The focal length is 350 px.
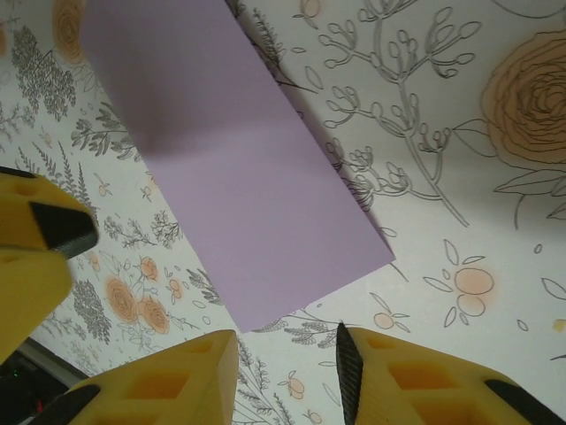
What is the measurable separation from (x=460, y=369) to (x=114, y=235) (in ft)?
0.809

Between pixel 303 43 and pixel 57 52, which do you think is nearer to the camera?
pixel 303 43

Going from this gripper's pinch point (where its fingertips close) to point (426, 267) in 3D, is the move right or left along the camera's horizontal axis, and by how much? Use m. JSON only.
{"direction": "right", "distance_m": 0.054}

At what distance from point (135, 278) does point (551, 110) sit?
25.6cm

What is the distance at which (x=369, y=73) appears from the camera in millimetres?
128

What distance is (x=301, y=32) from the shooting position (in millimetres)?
138

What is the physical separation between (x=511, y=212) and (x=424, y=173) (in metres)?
0.031

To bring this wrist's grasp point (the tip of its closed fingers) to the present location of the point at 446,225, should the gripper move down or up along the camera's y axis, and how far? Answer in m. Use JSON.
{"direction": "up", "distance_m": 0.031}

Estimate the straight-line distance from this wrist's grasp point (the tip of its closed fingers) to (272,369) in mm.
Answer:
121

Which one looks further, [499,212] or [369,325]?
[369,325]

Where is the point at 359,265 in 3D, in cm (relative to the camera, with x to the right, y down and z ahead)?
(3.2, 2.3, 15.1)

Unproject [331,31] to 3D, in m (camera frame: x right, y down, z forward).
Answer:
(0.017, -0.069, 0.131)

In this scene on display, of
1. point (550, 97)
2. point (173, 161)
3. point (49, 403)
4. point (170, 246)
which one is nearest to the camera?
point (550, 97)

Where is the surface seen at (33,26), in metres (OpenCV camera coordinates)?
(-0.176, -0.130, 0.239)

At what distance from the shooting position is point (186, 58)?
0.173 m

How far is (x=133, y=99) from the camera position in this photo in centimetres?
20.2

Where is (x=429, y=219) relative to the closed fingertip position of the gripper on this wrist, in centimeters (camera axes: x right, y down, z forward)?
(5.3, -3.3, 3.7)

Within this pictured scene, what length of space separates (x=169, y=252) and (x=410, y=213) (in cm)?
15.5

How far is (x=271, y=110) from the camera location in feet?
0.507

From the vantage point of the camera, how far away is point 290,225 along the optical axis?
0.542 feet

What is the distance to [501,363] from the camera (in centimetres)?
13.0

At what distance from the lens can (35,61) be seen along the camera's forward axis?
0.819ft

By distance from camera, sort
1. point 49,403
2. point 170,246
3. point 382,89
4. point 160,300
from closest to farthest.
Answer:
point 382,89, point 170,246, point 160,300, point 49,403

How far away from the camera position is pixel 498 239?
0.120 metres

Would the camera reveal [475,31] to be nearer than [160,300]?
Yes

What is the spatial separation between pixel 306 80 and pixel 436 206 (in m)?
0.072
